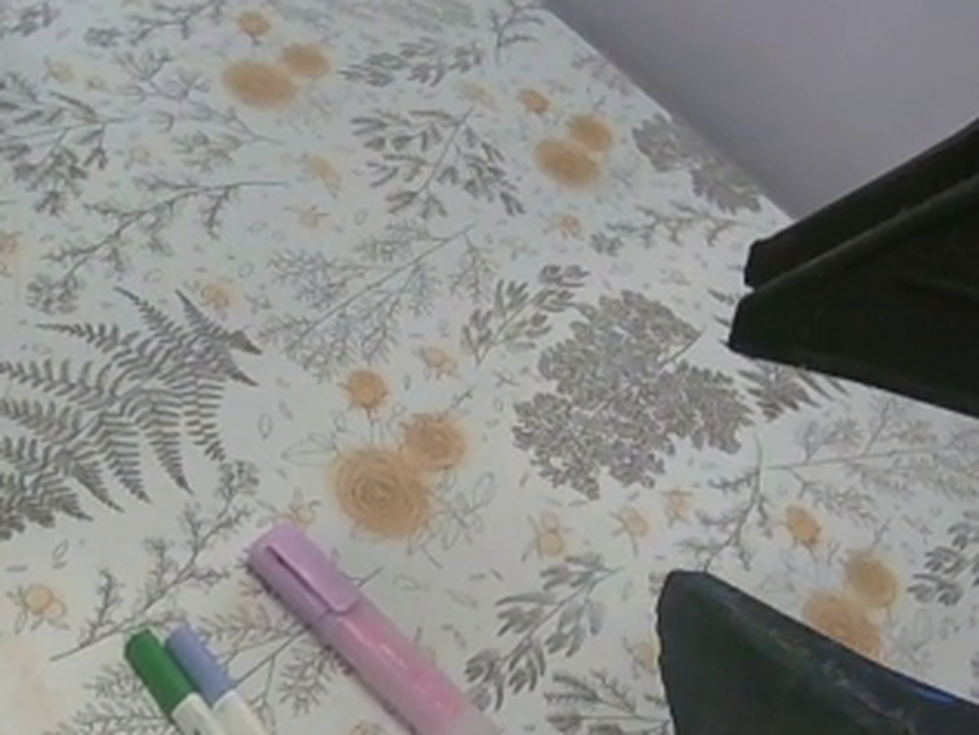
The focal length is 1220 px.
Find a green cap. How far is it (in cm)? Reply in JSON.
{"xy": [146, 656], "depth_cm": 43.4}
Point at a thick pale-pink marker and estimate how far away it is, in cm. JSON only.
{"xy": [285, 560], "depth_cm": 46.3}
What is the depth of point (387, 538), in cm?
50.3
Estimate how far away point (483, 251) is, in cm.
62.9
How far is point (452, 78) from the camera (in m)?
0.713
